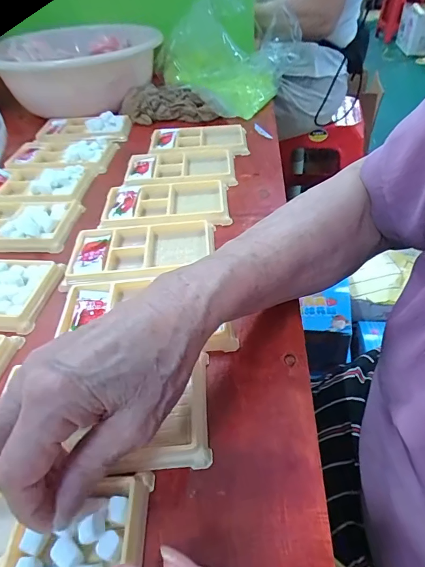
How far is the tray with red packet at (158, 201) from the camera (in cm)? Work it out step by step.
Opposite edges: (104, 204), (227, 202)
Real span ≈ 13.2 cm
Apparent span = sqrt((227 - 104)^2 + (204 - 202)^2) = 123 px
Focal length ≈ 380 px
Distance from the camera = focal length * real span / apparent span = 380 * 13.2 / 123 = 40.8 cm
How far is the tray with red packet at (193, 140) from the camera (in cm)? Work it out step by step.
Opposite edges: (150, 141), (247, 141)
Real span ≈ 13.6 cm
Apparent span = 247 - 150 = 97 px
Distance from the camera = focal length * real span / apparent span = 380 * 13.6 / 97 = 53.3 cm
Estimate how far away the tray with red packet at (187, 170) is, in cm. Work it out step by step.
Opposite edges: (127, 165), (234, 168)
Real span ≈ 13.3 cm
Apparent span = sqrt((234 - 127)^2 + (168 - 165)^2) = 107 px
Distance from the camera = focal length * real span / apparent span = 380 * 13.3 / 107 = 47.2 cm
